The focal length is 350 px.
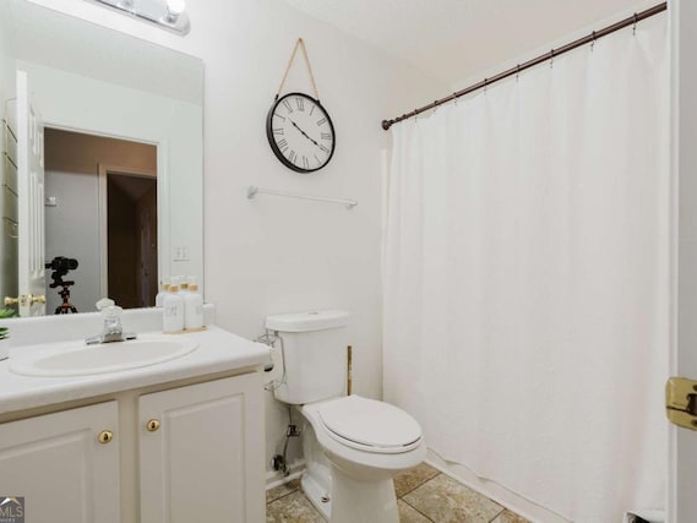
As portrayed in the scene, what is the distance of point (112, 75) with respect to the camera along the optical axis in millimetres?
1343

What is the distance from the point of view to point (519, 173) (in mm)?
1587

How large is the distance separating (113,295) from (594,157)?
191 cm

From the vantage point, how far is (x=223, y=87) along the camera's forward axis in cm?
160

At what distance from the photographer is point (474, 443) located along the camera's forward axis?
5.72ft

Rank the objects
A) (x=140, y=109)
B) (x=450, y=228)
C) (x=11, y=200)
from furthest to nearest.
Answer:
(x=450, y=228)
(x=140, y=109)
(x=11, y=200)

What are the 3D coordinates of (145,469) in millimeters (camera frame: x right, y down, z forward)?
(-532, 543, 909)

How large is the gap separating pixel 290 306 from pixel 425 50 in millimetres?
1721

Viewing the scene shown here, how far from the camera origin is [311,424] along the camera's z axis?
159 centimetres

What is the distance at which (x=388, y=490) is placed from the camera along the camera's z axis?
52.8 inches

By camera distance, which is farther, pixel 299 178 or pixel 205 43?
pixel 299 178

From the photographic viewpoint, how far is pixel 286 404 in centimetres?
179

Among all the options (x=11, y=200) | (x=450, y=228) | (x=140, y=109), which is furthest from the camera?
(x=450, y=228)

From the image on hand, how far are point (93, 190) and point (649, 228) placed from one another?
2017 millimetres

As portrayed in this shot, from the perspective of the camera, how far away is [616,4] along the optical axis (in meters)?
1.78

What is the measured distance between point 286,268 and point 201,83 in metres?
0.91

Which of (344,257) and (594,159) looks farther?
(344,257)

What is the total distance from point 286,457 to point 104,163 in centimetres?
156

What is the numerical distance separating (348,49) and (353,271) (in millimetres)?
1265

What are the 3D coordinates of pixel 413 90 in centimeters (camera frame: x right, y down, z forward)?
(42, -113, 235)

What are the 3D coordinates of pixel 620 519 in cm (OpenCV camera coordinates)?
(98, 93, 131)

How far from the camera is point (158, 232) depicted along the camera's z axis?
4.75ft

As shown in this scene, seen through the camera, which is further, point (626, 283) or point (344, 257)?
point (344, 257)
